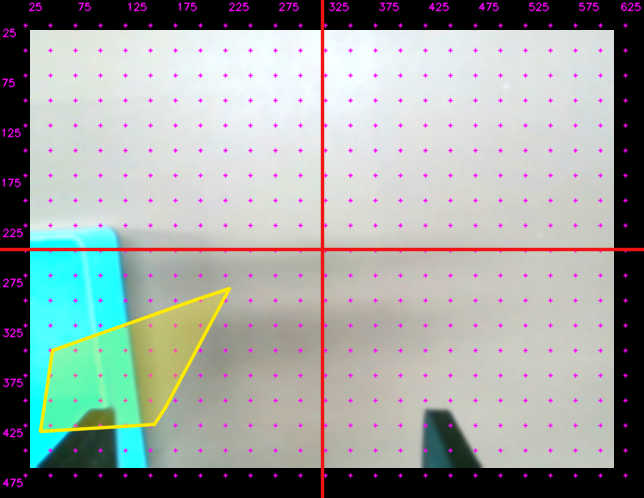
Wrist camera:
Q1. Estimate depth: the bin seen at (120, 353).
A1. The estimated depth of the bin seen at (120, 353) from the camera is 0.559 metres.

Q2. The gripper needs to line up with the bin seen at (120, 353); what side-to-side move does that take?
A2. The left/right displacement of the bin seen at (120, 353) relative to the tool tip is 0.189 metres left.

